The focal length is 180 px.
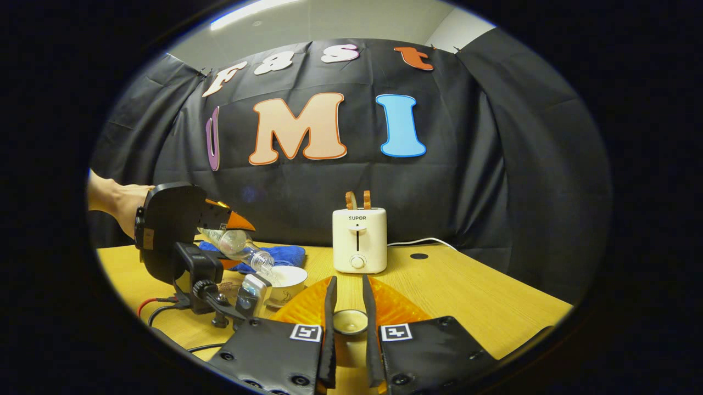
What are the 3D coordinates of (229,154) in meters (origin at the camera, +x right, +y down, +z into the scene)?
(-0.550, -0.243, 0.630)

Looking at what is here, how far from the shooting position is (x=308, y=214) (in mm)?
657

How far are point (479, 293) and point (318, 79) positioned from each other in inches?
39.75

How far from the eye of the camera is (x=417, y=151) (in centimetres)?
59.3

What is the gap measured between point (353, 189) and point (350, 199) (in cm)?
15.0

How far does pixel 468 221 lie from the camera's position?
1.869 feet

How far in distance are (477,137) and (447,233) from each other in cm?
46.5

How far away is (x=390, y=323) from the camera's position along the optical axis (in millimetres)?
66

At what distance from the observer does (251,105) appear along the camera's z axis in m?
0.61

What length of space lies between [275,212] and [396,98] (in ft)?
2.42

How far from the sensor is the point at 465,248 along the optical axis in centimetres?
58.8

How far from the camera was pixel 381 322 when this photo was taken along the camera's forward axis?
6.8cm

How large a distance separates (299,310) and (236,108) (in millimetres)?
964

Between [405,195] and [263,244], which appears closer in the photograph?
[405,195]

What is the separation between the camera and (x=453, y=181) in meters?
0.58

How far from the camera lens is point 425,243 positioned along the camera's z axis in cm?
63.7

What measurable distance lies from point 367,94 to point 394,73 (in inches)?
8.69

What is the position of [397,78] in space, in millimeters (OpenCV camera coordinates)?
(213, -645, 594)

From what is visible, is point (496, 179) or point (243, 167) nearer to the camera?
point (496, 179)

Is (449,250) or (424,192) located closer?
(449,250)

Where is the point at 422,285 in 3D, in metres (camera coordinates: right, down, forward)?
(0.150, 0.200, 0.309)
